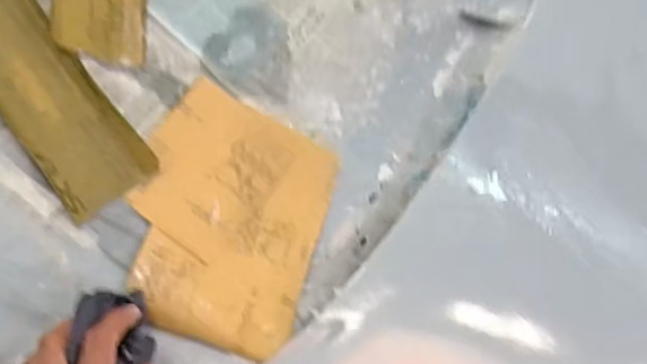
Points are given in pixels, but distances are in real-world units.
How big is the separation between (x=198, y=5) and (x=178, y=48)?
0.055 meters

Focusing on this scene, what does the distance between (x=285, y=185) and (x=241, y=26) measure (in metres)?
0.163

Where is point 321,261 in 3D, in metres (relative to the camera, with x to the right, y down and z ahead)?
(-0.004, 0.072, 0.643)

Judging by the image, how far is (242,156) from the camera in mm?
638

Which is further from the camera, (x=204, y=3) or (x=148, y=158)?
(x=204, y=3)

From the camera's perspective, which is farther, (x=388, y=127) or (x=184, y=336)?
(x=388, y=127)

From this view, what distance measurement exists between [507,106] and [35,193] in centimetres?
45.5

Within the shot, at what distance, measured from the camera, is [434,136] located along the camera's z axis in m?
0.733

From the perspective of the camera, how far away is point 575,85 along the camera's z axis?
2.513 ft

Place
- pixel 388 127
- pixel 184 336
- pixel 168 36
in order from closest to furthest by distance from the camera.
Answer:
pixel 184 336, pixel 168 36, pixel 388 127

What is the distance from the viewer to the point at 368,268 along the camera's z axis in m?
0.620

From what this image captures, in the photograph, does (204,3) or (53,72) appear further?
(204,3)

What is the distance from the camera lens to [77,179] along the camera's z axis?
0.574 meters

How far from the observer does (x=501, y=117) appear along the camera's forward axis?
725 mm

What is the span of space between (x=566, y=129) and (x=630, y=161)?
69mm

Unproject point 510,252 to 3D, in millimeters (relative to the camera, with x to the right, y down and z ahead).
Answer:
(160, 62, 645)

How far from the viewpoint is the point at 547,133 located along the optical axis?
0.713m

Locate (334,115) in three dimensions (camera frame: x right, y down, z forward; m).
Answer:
(0.009, -0.064, 0.711)

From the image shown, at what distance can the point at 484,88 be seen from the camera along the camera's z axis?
75.0 cm

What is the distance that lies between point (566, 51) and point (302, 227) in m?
0.354

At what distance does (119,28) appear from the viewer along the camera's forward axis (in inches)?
24.49

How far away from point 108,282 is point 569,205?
40.8 cm

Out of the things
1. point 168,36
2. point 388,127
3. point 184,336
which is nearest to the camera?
point 184,336
